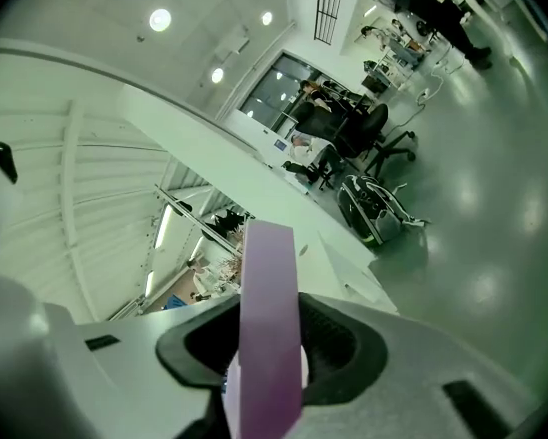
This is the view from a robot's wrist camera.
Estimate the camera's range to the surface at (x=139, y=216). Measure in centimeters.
226.8 cm from the camera.

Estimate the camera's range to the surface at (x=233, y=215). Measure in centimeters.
166.9 cm from the camera.

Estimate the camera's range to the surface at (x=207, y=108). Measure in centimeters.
489.6 cm from the camera.

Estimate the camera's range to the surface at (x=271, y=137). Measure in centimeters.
549.8 cm from the camera.

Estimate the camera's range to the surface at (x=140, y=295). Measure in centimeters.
366.1 cm from the camera.

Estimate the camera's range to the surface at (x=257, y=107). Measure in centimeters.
540.6 cm from the camera.

